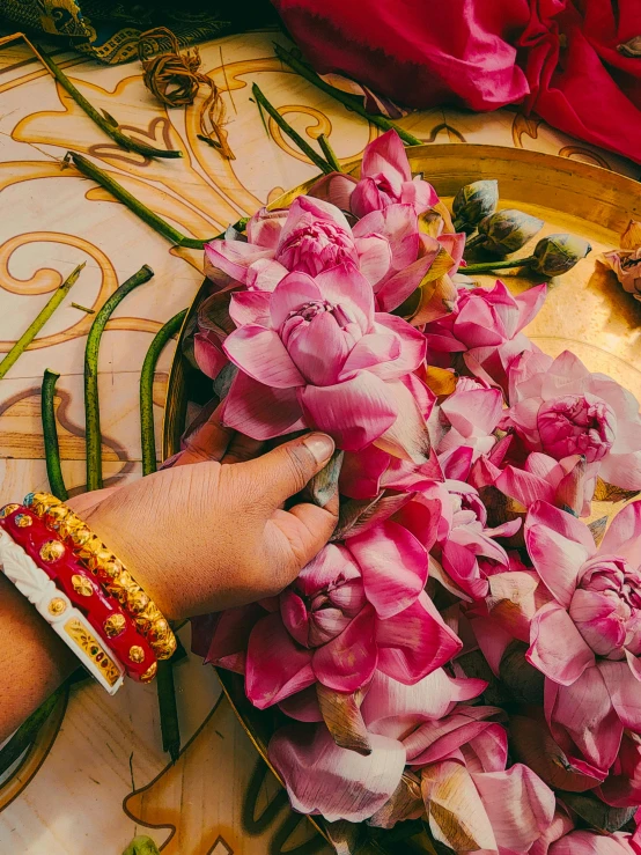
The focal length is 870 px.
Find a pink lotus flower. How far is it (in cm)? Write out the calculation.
Location: (334, 247)
Edge pixels: (205, 249), (462, 249)
Apparent size = 462 - 205 = 257 px
Physical size ~ 9.7 cm
Distance = focal length * physical size / apparent size = 870 * 9.7 / 257 = 32.8 cm
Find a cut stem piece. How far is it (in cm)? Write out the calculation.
Location: (94, 377)
Edge pixels: (87, 488), (145, 264)
Apparent size = sqrt((145 - 87)**2 + (488 - 264)**2) = 231 px
Physical size ~ 11.1 cm
Distance = focal length * physical size / apparent size = 870 * 11.1 / 231 = 41.8 cm
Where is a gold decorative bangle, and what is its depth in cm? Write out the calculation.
Location: (105, 570)
Edge pixels: (38, 493), (175, 649)
Apparent size = sqrt((175 - 38)**2 + (649 - 493)**2) = 208 px
Physical size ~ 6.5 cm
Distance = focal length * physical size / apparent size = 870 * 6.5 / 208 = 27.2 cm
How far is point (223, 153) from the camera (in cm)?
54.5
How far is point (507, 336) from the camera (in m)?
0.378
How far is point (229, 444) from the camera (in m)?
0.310
